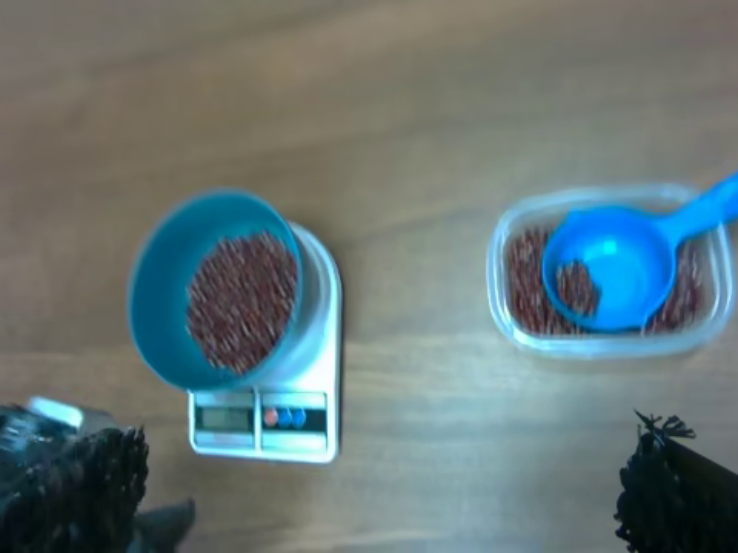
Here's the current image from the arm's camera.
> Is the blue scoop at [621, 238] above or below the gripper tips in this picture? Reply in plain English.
The blue scoop at [621, 238] appears above the gripper tips in the picture.
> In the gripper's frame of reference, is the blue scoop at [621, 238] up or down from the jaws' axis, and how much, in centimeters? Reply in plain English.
The gripper should go 6.1 cm down.
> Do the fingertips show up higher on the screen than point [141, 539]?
Yes.
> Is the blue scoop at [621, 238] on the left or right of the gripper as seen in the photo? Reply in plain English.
Pretty sure it's right.
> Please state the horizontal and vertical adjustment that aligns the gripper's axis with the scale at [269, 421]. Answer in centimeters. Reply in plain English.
Move the gripper 11.4 cm left and 24.3 cm down.
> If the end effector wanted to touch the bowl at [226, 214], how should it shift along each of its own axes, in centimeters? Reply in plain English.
In the tool frame, the offset from the fingertips to the bowl at [226, 214] is 15.1 cm left, 6.6 cm down and 35.9 cm forward.
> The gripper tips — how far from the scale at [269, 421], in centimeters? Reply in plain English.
Approximately 39.5 cm.
